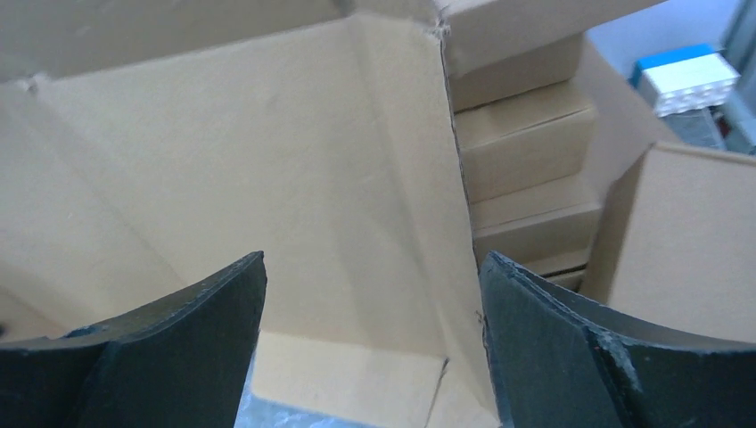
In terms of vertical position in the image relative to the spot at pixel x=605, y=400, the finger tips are further up.
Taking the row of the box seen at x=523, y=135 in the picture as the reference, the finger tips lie below it.
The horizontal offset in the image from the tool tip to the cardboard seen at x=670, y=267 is 6 inches right.
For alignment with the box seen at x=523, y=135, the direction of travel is right.
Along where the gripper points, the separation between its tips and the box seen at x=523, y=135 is 3 inches.
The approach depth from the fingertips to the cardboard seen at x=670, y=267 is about 1 inch.
